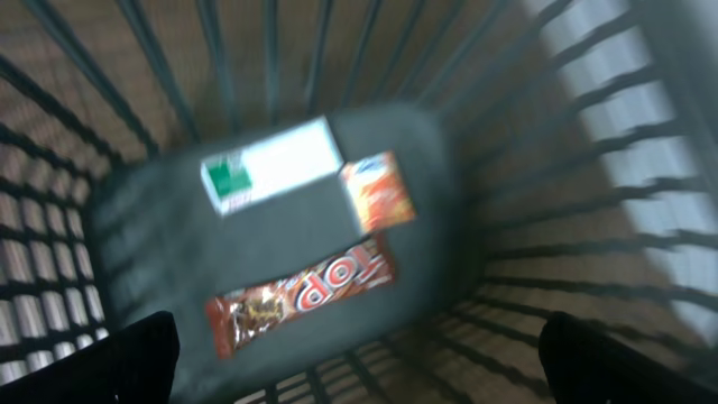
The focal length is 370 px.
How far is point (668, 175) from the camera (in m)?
0.223
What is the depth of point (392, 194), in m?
0.381
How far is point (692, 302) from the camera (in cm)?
21.6
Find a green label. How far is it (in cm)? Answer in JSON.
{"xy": [228, 173], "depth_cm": 34.3}
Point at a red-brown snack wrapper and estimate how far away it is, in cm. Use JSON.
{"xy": [250, 310], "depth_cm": 33.1}
